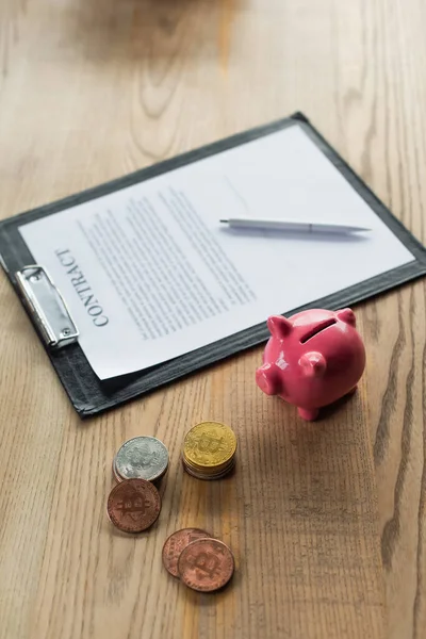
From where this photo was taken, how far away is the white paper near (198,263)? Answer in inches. The camera sees the white paper near (198,263) at a depth of 43.5 inches.
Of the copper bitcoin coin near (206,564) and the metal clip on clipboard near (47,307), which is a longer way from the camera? Depth comparison of the copper bitcoin coin near (206,564) and the metal clip on clipboard near (47,307): the farther is the metal clip on clipboard.
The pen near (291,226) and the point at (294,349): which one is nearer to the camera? Out of the pen near (291,226) and the point at (294,349), closest to the camera is the point at (294,349).
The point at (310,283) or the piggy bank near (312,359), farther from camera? Of the point at (310,283) and the piggy bank near (312,359), the one farther from the camera is the point at (310,283).
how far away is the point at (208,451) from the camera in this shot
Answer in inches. The z-distance from the camera to the point at (208,451) is 37.9 inches.
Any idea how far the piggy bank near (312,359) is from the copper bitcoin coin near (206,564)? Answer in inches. Going straight from the piggy bank near (312,359) to the copper bitcoin coin near (206,564) covers 6.7 inches.
